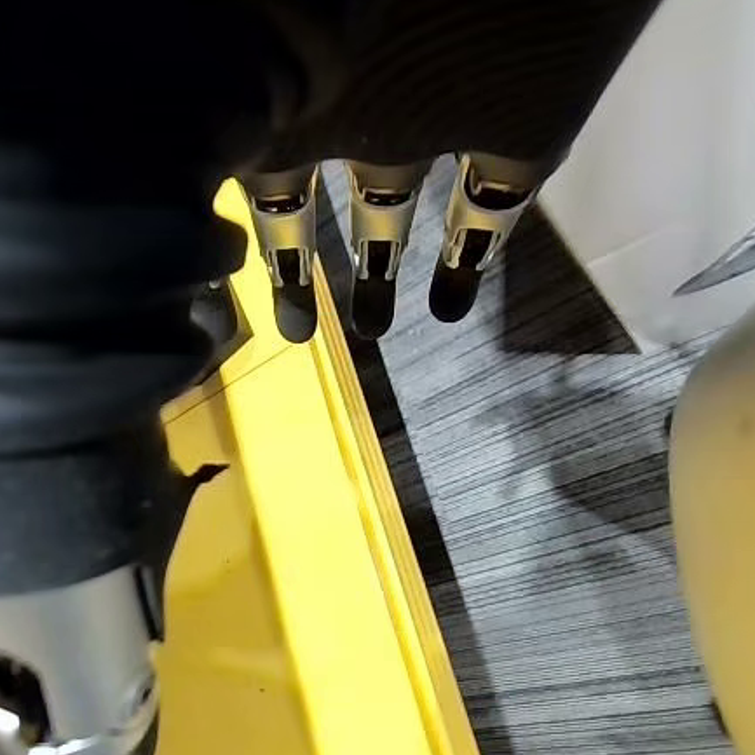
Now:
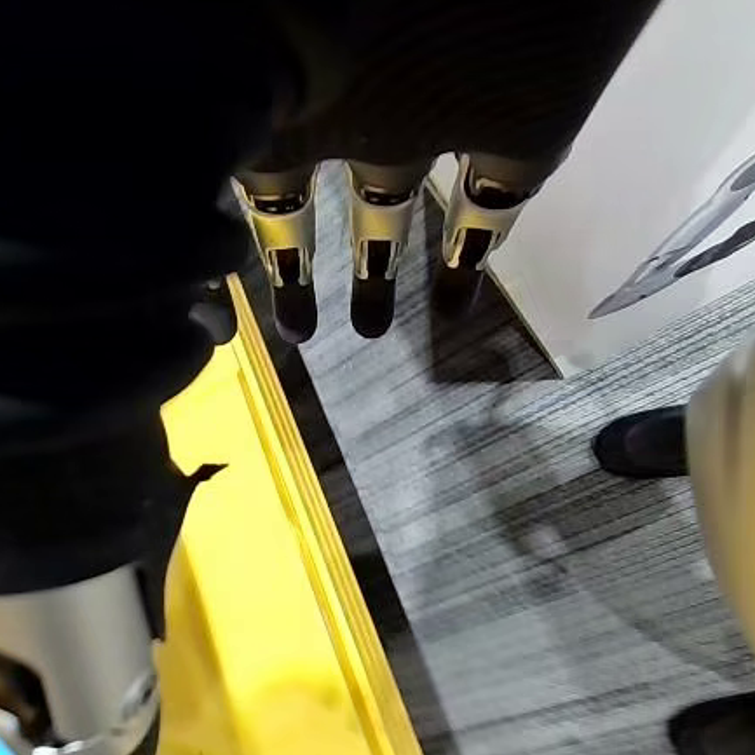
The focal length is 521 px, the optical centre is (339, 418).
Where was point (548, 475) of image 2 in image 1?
[615, 452]
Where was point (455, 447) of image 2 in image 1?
[520, 418]
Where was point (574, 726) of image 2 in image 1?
[618, 700]
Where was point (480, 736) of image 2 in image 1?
[522, 701]
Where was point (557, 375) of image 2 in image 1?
[634, 350]
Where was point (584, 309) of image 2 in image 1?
[670, 286]
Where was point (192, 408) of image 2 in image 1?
[261, 370]
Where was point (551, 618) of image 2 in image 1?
[605, 595]
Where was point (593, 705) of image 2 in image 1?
[640, 682]
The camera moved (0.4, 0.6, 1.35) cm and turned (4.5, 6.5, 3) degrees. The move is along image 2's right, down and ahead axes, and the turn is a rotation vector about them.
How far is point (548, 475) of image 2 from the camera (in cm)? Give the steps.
Same point in image 1: (615, 452)
Lens distortion: small
Corrected for the turn = (615, 452) rotated by (-4.5, -6.5, -3) degrees = (547, 478)
Parallax in y = 478 − 475 = 3 px, too small to triangulate
Estimated depth ≈ 54.4 cm
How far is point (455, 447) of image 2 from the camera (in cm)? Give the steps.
Same point in image 1: (520, 418)
Lens distortion: small
Corrected for the turn = (520, 418) rotated by (-4.5, -6.5, -3) degrees = (457, 451)
Parallax in y = 451 − 447 = 4 px, too small to triangulate
Estimated depth ≈ 59.0 cm
